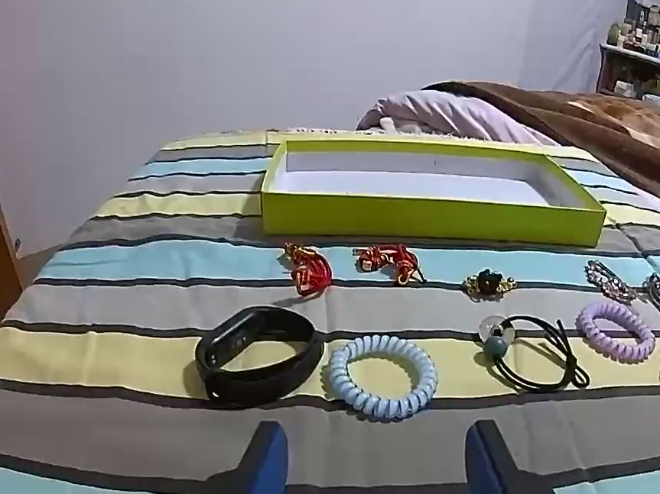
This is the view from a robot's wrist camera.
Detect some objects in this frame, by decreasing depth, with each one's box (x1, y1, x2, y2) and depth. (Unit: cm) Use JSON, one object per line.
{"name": "green white box", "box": [262, 136, 606, 247], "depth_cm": 43.3}
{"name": "red braided string", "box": [353, 244, 425, 286], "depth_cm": 30.6}
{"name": "red braided string", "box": [284, 243, 333, 297], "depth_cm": 29.6}
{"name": "purple coil hair tie", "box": [577, 299, 655, 363], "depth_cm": 28.5}
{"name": "black cord bracelet", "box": [480, 315, 590, 392], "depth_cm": 25.9}
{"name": "light blue coil hair tie", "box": [328, 335, 438, 419], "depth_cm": 22.0}
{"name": "black wristband", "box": [195, 306, 324, 408], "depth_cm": 21.2}

